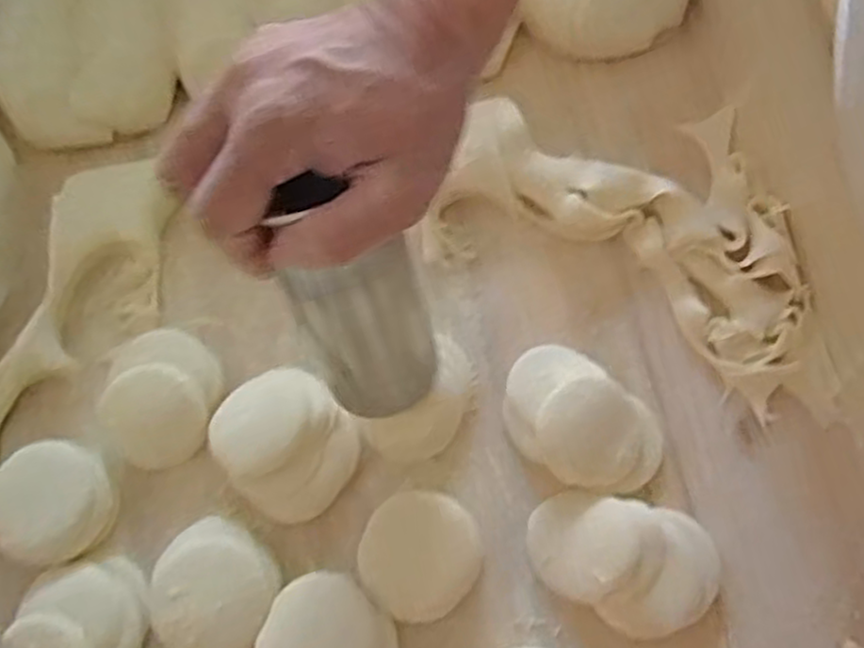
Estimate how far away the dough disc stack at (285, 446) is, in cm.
41.8
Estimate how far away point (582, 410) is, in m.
0.407
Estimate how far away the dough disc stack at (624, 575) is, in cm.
39.1
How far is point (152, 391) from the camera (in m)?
0.421
